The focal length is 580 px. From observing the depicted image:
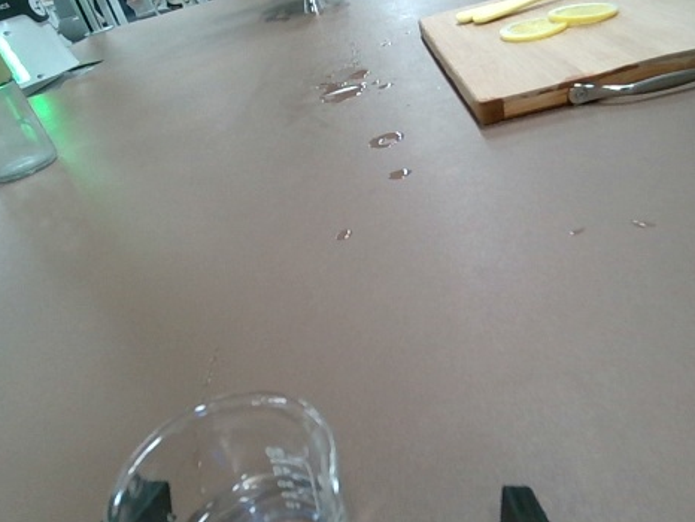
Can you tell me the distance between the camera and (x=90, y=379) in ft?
0.876

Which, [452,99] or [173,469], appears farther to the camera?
[452,99]

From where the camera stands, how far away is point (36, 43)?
104.4cm

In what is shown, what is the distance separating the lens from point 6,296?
367mm

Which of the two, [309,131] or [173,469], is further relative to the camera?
[309,131]

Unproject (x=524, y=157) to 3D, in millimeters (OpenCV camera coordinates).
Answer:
(106, -62, 341)

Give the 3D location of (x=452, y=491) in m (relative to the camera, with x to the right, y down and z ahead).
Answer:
(0.031, 0.069, 0.167)

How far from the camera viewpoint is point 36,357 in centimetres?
29.6

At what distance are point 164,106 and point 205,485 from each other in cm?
58.6

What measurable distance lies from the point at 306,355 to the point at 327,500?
76 millimetres

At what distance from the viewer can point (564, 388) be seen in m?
0.188

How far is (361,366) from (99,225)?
28.2 cm

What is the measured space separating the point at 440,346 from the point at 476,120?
23.7cm

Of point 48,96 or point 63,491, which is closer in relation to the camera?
point 63,491

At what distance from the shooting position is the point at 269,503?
0.180 meters

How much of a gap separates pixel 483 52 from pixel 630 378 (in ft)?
1.203

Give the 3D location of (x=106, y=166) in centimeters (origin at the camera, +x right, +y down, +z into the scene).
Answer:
(-22.4, -8.8, 55.3)

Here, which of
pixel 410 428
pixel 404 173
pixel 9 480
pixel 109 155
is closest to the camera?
pixel 410 428

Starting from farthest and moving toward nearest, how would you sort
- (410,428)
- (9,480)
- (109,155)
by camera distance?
1. (109,155)
2. (9,480)
3. (410,428)

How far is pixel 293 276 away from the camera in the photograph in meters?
0.296

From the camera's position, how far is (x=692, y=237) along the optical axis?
0.775 feet

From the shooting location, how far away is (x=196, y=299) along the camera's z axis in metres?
0.303

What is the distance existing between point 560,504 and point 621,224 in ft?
0.492
